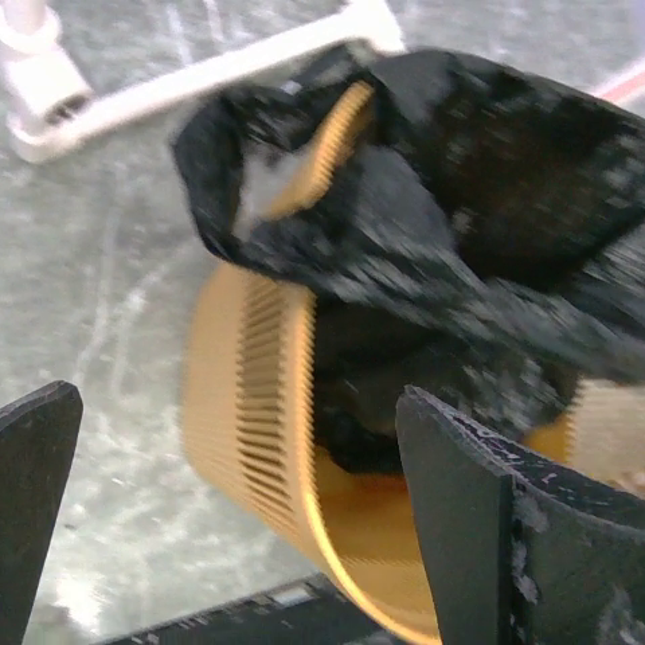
Looking at the image, the bag at column 515, row 247 is positioned relative to the white pipe at column 634, row 81 in this vertical direction: down.
direction to move the white pipe at column 634, row 81 to reach the bag at column 515, row 247, left or right: left
